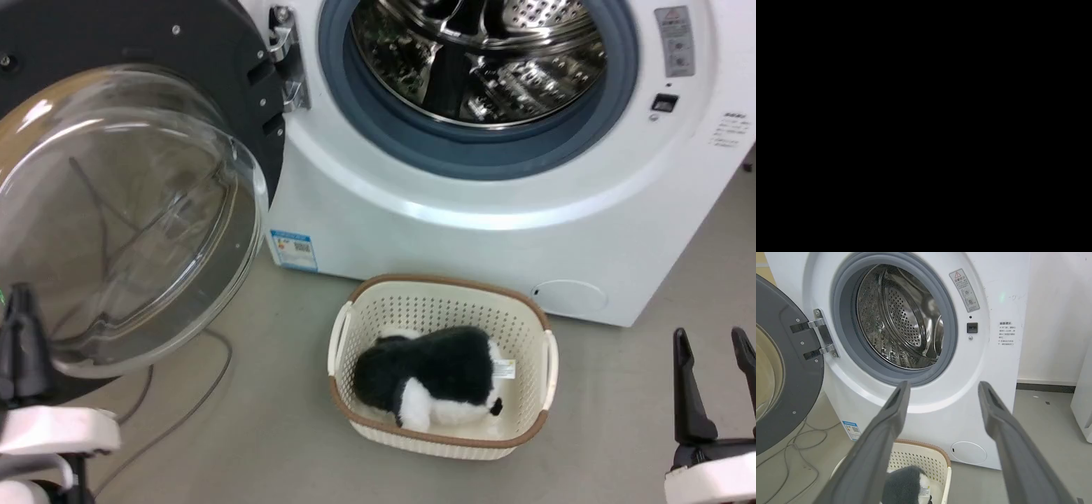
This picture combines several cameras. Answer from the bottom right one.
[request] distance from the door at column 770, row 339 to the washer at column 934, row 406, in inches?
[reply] 16.8 in
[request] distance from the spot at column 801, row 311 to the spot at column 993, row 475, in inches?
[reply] 28.8 in
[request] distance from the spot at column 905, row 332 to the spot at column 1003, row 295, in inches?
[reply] 23.0 in
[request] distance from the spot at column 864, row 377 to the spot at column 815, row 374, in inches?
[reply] 5.1 in
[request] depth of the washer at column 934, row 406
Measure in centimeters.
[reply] The depth is 49.0 cm.
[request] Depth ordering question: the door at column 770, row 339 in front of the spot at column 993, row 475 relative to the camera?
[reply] Yes.
